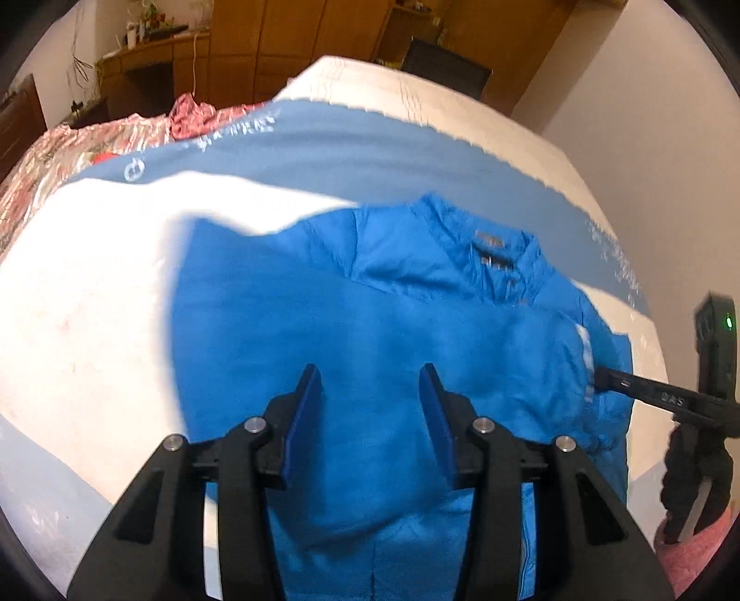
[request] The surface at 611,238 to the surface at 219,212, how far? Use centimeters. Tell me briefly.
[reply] My estimate is 91.4 cm.
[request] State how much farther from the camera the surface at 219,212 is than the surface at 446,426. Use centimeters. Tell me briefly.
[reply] 16.8 cm more distance.
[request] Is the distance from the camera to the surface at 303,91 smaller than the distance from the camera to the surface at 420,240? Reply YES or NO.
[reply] NO
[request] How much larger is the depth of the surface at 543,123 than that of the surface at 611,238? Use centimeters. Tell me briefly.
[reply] 94.0 cm, approximately.
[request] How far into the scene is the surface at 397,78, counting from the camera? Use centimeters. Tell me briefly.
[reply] Estimated at 64.4 cm.
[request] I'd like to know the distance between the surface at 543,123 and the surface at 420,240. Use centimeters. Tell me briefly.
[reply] approx 220.8 cm
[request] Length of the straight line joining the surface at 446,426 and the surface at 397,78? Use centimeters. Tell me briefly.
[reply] I get 91.0 cm.
